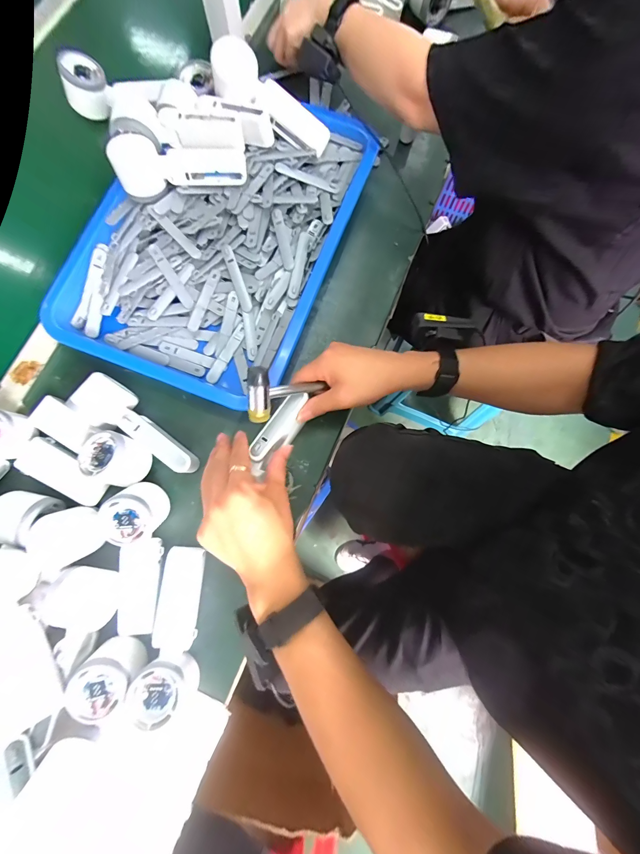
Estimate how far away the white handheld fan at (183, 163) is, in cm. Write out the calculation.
Edge pixels: (106, 155), (246, 178)
True span ~ 18.9 cm
Span in pixels = sqrt((246 - 106)**2 + (178 - 155)**2) = 142 px
Focal length ~ 310 px
Distance = focal length * true span / span in pixels = 310 * 18.9 / 142 = 41.3 cm
